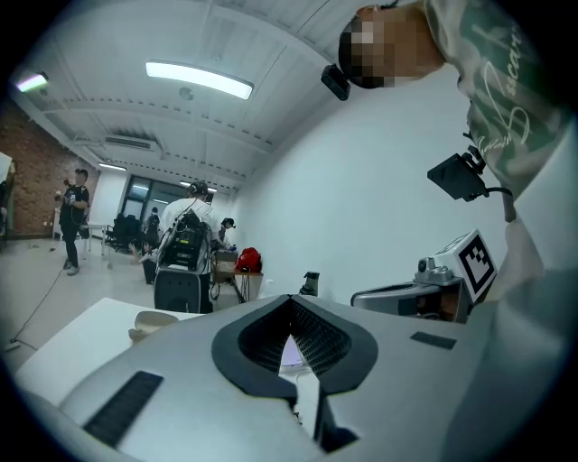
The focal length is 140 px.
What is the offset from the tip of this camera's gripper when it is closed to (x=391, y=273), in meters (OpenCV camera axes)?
(0.485, 0.151, 0.439)

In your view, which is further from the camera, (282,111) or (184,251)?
(282,111)

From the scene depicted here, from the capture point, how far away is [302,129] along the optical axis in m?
1.52

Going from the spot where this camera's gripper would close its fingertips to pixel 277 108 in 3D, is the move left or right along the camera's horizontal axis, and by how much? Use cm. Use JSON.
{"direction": "left", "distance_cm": 15.6}

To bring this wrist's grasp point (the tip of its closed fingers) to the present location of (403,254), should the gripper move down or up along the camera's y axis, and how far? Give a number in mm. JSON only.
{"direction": "down", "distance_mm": 57}

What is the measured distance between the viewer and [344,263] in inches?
30.65

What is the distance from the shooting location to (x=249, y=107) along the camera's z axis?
57.89 inches

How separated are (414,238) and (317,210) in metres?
0.69

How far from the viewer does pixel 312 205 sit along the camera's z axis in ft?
3.67

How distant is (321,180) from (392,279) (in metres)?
0.88

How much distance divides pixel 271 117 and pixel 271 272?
212.9 centimetres

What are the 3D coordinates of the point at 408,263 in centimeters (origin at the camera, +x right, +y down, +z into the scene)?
(54.3, 14.4, 49.4)

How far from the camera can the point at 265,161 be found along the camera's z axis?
249.2 centimetres

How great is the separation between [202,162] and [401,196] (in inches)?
158.66

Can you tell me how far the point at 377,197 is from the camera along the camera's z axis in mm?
664

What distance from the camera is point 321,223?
100.5 cm

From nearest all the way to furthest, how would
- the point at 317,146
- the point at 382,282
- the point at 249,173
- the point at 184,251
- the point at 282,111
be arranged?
the point at 382,282 < the point at 184,251 < the point at 317,146 < the point at 282,111 < the point at 249,173

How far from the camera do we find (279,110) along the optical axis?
4.916 feet

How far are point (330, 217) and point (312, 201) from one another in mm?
255

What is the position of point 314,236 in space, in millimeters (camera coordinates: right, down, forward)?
(200, 43, 1035)

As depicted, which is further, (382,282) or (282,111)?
(282,111)

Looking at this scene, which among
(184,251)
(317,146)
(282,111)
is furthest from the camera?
(282,111)

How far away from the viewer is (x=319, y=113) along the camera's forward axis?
126.0 cm

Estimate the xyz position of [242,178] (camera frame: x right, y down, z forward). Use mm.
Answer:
(-1318, -1519, 3639)

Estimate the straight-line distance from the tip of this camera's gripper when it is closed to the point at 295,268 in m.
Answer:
1.08

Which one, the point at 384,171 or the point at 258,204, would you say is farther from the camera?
the point at 258,204

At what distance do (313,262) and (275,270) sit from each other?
0.57 meters
